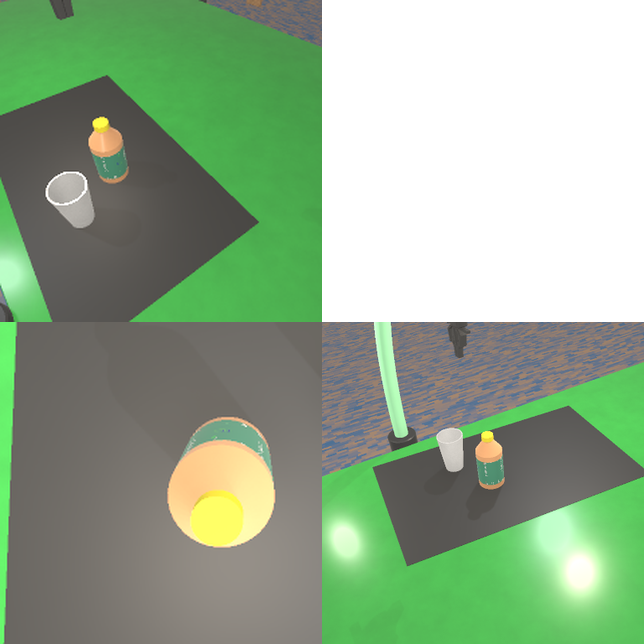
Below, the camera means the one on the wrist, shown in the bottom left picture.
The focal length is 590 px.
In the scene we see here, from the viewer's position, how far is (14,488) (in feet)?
1.697

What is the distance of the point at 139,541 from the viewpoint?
514 millimetres

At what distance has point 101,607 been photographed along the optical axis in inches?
21.13

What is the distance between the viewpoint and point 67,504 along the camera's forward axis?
0.515 m
